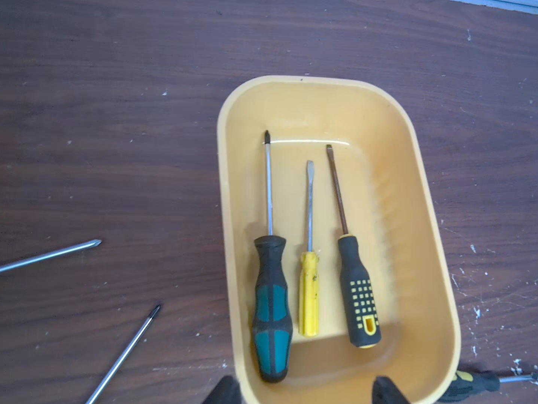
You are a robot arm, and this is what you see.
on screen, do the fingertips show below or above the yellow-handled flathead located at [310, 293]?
Below

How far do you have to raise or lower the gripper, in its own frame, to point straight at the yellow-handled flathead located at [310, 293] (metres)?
Down 0.052 metres

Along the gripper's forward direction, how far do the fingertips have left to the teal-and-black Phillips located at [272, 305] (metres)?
About 0.090 metres

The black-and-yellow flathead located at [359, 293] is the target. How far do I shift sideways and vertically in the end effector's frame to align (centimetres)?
Right 4.8 centimetres, down 5.0 centimetres

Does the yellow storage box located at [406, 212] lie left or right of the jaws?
Right

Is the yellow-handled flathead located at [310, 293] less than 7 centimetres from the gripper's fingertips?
Nope

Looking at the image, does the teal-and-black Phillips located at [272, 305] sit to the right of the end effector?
Nope

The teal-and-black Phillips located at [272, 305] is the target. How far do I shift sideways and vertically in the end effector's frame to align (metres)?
Left 0.023 metres, down 0.046 metres

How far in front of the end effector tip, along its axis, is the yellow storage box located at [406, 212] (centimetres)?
About 15.0 centimetres

